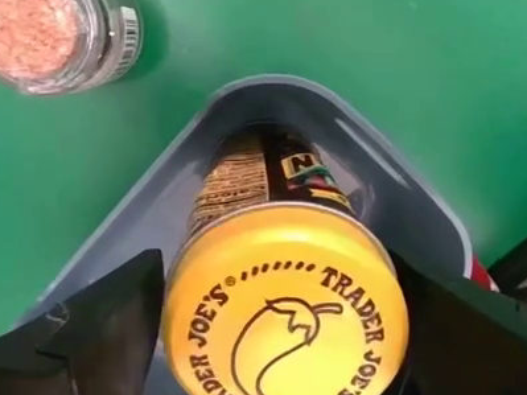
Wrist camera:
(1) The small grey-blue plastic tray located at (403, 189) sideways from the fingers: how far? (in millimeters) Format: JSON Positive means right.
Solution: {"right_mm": 46}
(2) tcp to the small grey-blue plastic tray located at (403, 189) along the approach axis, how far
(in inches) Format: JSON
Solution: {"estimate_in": 1.9}
